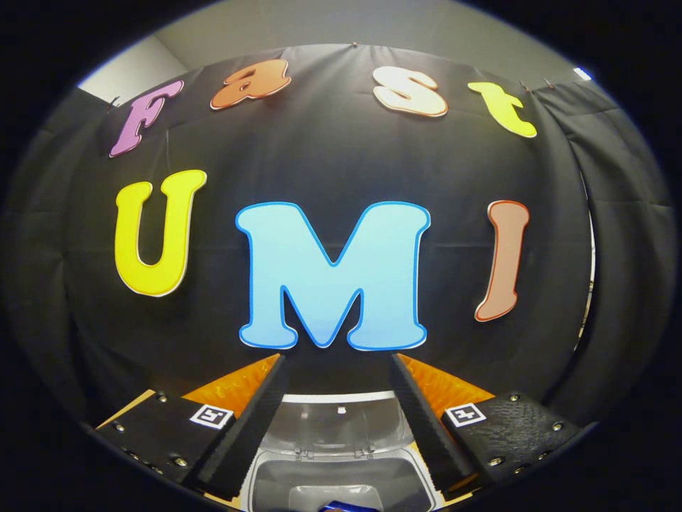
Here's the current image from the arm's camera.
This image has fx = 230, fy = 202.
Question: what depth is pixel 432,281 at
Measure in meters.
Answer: The camera is 0.369 m from pixel 432,281.

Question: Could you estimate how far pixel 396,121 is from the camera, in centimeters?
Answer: 36.1 cm or so.

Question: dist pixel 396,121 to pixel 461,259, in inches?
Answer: Approximately 12.7 in.

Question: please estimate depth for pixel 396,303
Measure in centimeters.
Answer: Approximately 35.3 cm.

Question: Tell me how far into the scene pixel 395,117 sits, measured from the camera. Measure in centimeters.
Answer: 36.1 cm, roughly.

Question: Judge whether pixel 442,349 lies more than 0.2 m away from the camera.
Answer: yes

